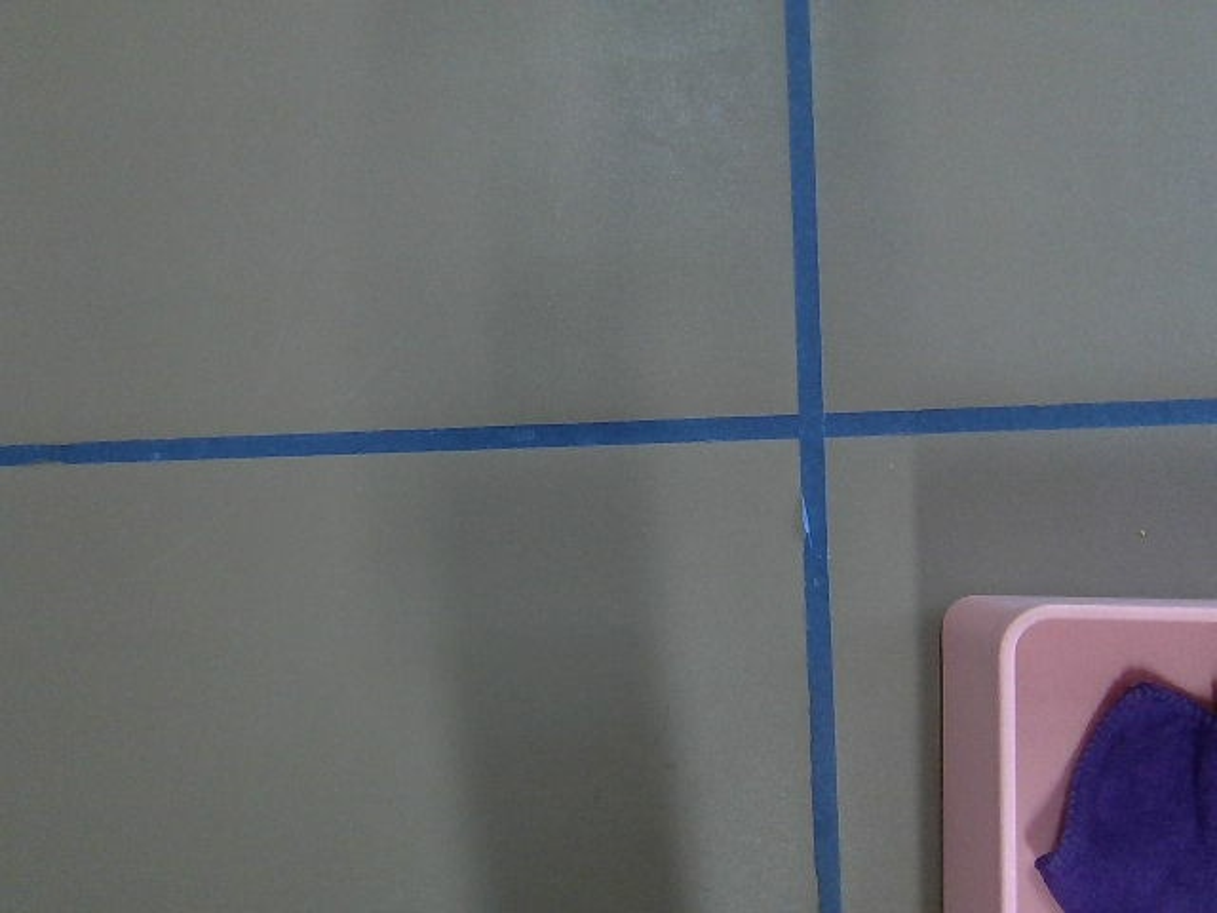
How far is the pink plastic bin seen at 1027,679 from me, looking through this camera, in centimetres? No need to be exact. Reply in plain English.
The pink plastic bin seen at 1027,679 has a depth from the camera of 35 centimeters.
